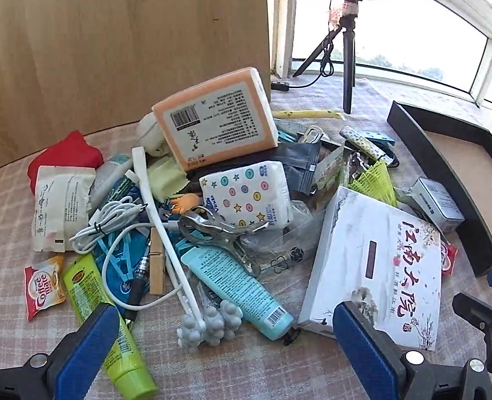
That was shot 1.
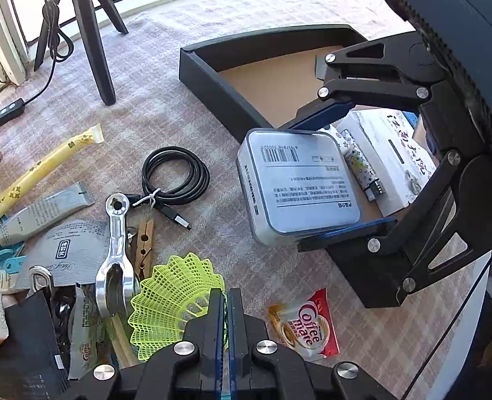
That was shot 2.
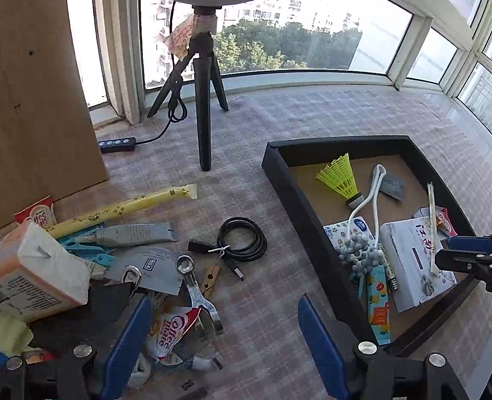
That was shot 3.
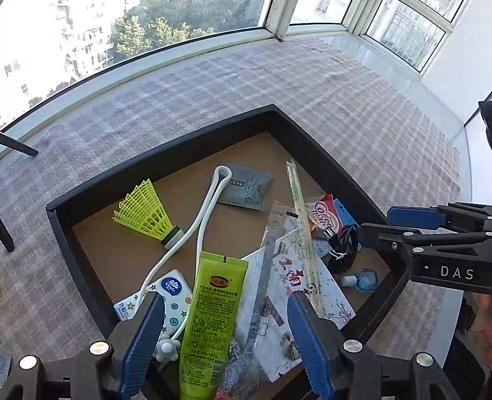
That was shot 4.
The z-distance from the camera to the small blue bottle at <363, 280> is 0.293 m.
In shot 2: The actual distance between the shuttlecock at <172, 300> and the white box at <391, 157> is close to 0.258 m.
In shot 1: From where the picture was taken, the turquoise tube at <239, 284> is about 0.195 m away.
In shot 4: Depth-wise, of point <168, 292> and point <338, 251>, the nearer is point <168, 292>.
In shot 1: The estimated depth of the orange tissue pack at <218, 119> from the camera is 0.249 m.
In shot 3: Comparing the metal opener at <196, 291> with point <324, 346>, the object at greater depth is the metal opener at <196, 291>.
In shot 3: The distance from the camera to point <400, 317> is 0.274 m.
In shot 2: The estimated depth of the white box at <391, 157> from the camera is 0.251 m.
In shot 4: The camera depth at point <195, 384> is 0.180 m.
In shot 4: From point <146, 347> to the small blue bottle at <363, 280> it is 0.289 m.
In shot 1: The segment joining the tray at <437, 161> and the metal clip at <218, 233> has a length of 0.330 m.
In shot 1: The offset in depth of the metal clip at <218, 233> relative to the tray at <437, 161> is -0.095 m.
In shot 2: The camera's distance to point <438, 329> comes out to 0.231 m.
